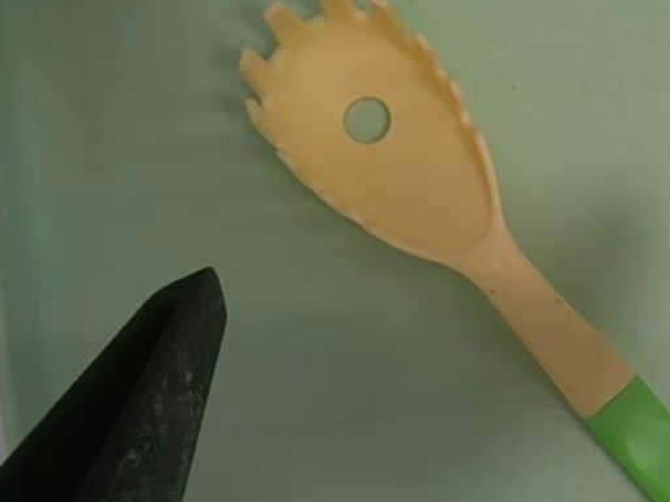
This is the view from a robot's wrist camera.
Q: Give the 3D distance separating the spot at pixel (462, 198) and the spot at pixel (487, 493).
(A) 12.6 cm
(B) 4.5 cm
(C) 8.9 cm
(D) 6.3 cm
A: (D)
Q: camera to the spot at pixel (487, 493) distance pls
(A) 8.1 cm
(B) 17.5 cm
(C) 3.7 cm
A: (B)
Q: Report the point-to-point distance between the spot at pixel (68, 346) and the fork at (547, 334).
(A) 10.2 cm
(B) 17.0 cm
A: (A)
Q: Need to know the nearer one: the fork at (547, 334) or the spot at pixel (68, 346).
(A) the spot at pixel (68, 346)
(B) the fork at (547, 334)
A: (B)
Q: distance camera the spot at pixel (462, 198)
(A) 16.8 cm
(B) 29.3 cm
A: (A)
